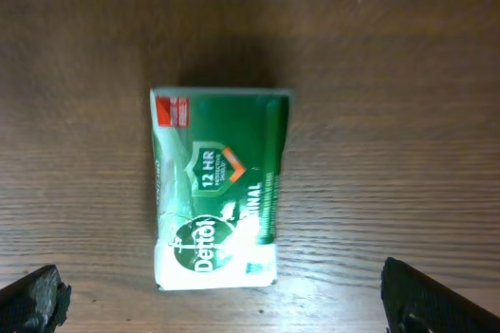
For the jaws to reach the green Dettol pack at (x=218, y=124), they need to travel 0.1 inches to the right, 1.5 inches up and 1.6 inches forward.
